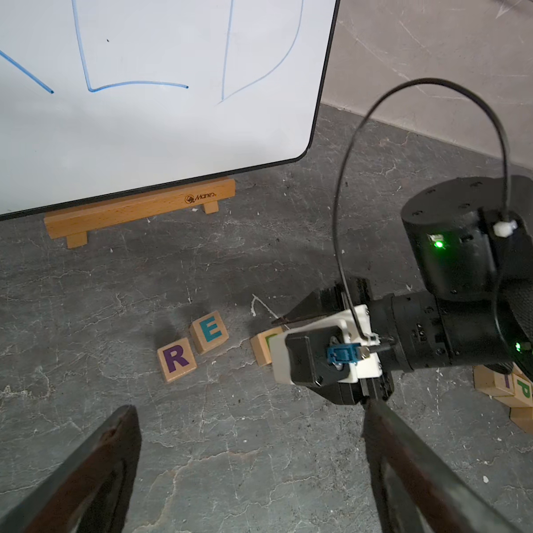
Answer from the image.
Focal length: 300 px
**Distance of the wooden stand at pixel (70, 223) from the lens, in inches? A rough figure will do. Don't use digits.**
eleven inches

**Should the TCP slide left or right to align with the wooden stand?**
left

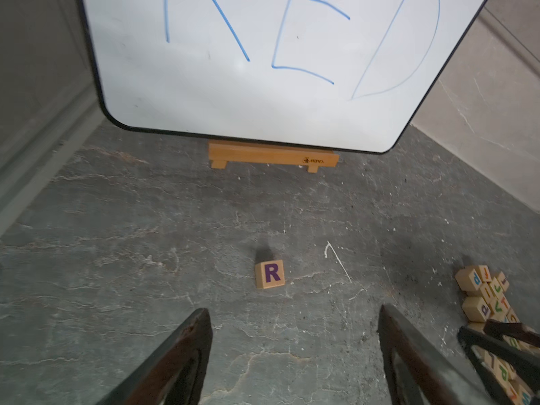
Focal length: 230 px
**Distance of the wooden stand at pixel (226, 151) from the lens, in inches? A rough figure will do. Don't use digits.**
eleven inches

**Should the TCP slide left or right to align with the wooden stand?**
left

